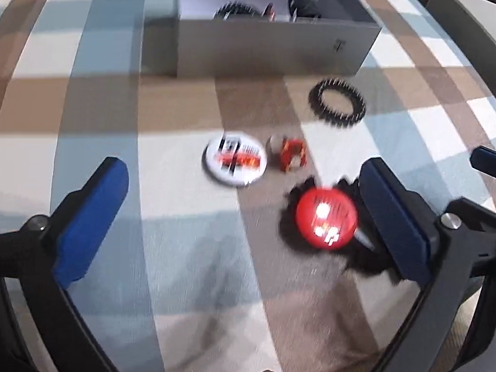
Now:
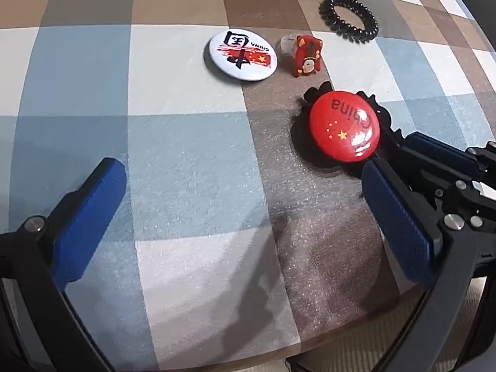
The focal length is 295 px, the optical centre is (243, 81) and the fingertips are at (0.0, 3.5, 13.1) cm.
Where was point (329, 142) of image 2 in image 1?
[312, 231]
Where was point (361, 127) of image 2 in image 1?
[340, 217]
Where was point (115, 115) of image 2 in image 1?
[131, 219]
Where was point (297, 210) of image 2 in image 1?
[285, 287]
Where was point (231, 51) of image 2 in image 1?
[225, 159]
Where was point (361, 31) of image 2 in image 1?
[349, 116]
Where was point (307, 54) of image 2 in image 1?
[293, 154]
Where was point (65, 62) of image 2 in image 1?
[84, 173]
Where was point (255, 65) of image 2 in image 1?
[246, 169]
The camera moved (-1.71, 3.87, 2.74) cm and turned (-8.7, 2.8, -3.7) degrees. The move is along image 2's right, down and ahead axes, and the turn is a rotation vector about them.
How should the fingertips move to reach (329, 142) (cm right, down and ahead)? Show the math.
In image 1: (312, 231)
Lens distortion: too large to triangulate
Depth ≈ 14.5 cm
Right of the camera ≈ 4.4 cm
Down from the camera ≈ 3.1 cm
From the fingertips = (right, down, depth) - fingertips = (4.4, 3.1, 14.5) - (0.0, 3.5, 13.1) = (4.4, -0.4, 1.4) cm
Between the fingers? maybe
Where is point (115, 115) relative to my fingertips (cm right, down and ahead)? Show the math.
In image 1: (131, 219)
Lens distortion: too large to triangulate
Depth ≈ 14.0 cm
Right of the camera ≈ -6.5 cm
Down from the camera ≈ 1.8 cm
From the fingertips = (right, down, depth) - fingertips = (-6.5, 1.8, 14.0) - (0.0, 3.5, 13.1) = (-6.5, -1.7, 0.9) cm
Between the fingers? no
